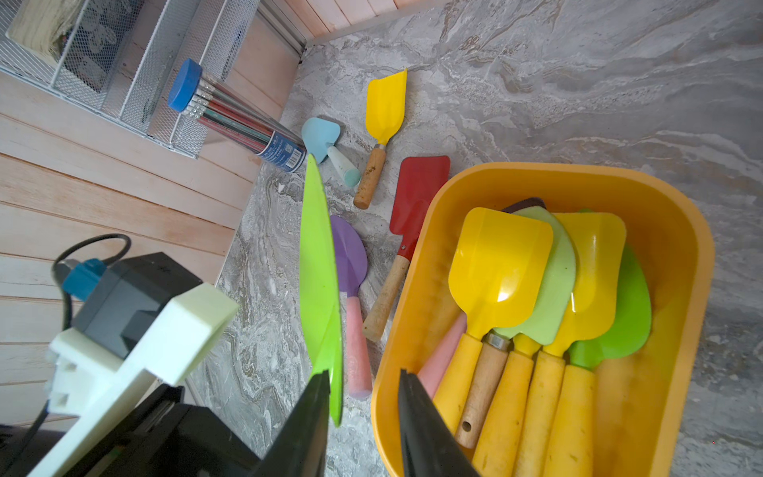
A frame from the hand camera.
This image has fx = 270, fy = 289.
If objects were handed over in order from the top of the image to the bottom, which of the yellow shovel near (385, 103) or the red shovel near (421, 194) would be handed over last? the red shovel
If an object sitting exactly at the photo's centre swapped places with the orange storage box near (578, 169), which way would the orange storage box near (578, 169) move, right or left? left
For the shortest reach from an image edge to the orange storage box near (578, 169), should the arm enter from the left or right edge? right
